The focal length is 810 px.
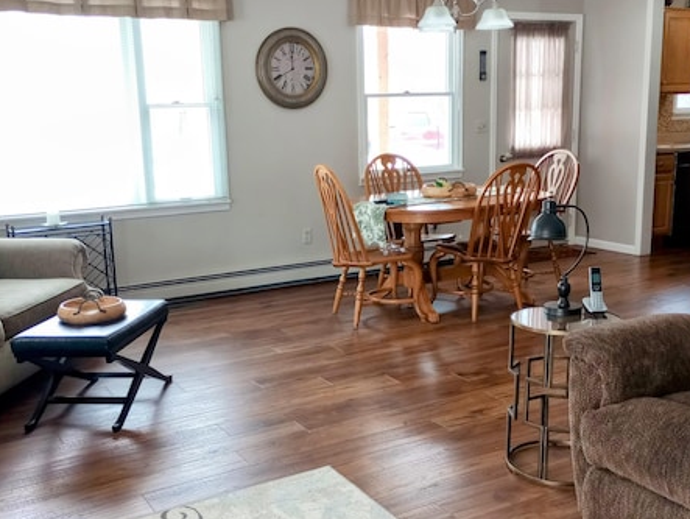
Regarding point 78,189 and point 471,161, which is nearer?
point 78,189

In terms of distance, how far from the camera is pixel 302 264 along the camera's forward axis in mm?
6169

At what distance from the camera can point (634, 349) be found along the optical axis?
2299 millimetres

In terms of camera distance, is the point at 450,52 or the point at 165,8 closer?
the point at 165,8

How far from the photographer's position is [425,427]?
3.30 m

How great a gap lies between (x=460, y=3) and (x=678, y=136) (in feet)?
9.27

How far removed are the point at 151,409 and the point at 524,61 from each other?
15.6 feet

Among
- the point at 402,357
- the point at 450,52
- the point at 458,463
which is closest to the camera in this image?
the point at 458,463

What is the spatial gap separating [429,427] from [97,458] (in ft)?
4.31

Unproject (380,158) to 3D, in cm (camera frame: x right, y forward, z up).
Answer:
(26, 592, 74)

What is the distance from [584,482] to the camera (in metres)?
2.31

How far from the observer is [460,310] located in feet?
17.0

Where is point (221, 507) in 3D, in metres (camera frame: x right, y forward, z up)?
(-0.41, 2.65, -0.82)

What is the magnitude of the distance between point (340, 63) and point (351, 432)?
3.57m

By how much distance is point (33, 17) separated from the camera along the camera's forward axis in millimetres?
5068

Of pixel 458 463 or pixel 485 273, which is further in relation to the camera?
pixel 485 273

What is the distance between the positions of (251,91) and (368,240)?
161 centimetres

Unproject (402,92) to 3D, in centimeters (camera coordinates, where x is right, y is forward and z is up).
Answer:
(46, 647, 132)

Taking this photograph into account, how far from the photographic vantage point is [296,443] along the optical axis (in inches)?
125

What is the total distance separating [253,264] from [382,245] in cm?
139

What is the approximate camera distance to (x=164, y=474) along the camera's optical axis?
2929 millimetres

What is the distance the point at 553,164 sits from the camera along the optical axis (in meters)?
6.07

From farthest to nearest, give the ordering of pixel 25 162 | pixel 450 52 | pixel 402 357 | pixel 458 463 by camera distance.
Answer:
pixel 450 52, pixel 25 162, pixel 402 357, pixel 458 463
